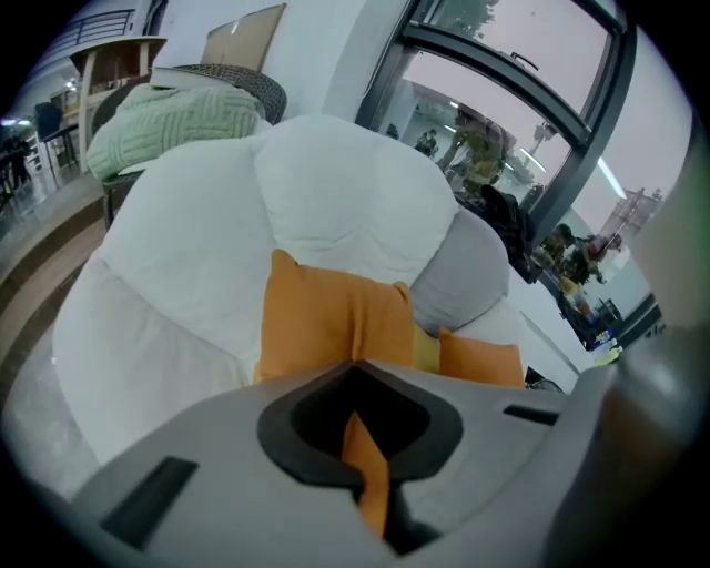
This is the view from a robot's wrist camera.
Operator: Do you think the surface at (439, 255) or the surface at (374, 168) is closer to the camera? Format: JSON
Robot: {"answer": "surface at (374, 168)"}
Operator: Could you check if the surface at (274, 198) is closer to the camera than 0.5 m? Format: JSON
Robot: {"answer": true}
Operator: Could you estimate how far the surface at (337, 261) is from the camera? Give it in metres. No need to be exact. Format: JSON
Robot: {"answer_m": 0.31}
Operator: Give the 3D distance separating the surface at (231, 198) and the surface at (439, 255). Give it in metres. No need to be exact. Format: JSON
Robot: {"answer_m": 0.41}
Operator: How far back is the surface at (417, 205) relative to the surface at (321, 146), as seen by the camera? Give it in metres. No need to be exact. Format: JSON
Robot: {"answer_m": 0.09}
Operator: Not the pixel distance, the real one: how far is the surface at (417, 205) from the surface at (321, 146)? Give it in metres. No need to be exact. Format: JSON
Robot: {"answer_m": 0.22}
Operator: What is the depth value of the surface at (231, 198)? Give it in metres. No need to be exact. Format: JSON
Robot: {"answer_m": 0.19}
